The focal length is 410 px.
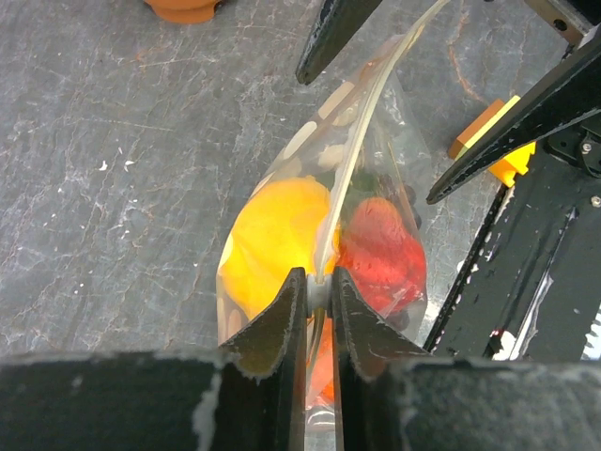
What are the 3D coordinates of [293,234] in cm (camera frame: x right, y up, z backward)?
(-0.3, -0.4, -18.8)

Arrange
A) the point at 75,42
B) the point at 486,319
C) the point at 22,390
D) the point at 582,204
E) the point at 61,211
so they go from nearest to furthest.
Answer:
1. the point at 22,390
2. the point at 486,319
3. the point at 582,204
4. the point at 61,211
5. the point at 75,42

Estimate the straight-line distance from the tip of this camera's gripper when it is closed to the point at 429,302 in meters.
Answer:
0.24

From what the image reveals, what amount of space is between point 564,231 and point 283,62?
332mm

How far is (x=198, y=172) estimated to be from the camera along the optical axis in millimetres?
406

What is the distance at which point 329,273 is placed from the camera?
13.8 cm

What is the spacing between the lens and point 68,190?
0.41 metres

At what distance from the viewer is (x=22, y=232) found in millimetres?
396

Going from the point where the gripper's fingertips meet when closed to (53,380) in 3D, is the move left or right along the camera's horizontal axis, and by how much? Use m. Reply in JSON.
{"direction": "left", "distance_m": 0.028}

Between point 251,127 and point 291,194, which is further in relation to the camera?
point 251,127

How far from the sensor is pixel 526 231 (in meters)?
0.37

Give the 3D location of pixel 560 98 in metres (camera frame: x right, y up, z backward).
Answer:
(0.080, 0.039, -0.120)

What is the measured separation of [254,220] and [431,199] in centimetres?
8.5

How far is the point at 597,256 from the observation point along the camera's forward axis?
13.94 inches

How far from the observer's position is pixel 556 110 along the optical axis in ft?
0.40

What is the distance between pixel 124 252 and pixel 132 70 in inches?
7.98

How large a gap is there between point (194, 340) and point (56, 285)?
138 millimetres

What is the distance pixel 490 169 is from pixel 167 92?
341 mm

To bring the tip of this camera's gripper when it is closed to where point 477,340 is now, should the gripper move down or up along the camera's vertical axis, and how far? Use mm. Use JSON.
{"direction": "down", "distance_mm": 80}

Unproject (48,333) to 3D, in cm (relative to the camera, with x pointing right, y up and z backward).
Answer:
(-21.9, -9.4, -36.5)

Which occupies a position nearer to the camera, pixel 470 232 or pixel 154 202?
pixel 470 232

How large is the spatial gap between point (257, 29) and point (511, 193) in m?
0.32

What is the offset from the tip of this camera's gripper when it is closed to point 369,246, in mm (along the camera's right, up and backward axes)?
(30, 8, -67)

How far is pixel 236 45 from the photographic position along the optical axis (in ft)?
1.48

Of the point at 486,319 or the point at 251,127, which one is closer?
the point at 486,319

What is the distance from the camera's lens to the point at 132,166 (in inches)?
16.21

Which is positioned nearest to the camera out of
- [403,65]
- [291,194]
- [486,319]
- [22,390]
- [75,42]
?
[22,390]
